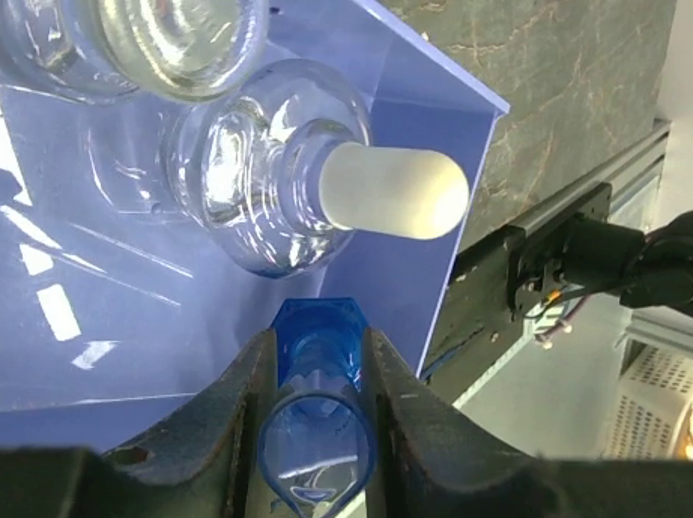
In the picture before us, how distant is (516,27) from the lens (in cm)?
39.7

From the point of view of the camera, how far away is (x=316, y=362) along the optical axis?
12.6 centimetres

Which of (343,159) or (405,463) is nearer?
(405,463)

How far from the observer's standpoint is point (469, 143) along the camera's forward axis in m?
0.268

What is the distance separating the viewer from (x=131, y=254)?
22.1cm

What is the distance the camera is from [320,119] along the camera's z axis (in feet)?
0.657

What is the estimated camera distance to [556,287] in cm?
55.8

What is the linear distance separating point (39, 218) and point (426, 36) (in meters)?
0.226

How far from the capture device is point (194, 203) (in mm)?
202

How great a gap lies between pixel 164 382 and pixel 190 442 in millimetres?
185

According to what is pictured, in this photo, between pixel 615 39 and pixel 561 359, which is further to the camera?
pixel 561 359

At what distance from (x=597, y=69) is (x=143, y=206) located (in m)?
0.452

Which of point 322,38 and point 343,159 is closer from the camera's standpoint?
point 343,159

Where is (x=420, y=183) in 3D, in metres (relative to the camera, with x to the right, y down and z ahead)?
(0.021, -0.021, 0.169)

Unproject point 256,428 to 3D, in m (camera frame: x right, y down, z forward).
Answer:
(-0.013, 0.024, 0.083)

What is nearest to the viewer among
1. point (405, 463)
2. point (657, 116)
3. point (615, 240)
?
point (405, 463)

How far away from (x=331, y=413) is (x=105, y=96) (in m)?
0.095

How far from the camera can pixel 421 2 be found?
1.033 feet

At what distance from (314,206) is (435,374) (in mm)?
278

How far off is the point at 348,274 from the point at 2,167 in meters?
0.167

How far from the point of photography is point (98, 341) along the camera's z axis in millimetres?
221

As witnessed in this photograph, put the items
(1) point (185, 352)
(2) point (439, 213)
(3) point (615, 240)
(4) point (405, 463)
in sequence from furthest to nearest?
1. (3) point (615, 240)
2. (1) point (185, 352)
3. (2) point (439, 213)
4. (4) point (405, 463)

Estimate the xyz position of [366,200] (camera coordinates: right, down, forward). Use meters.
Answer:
(0.006, -0.018, 0.180)
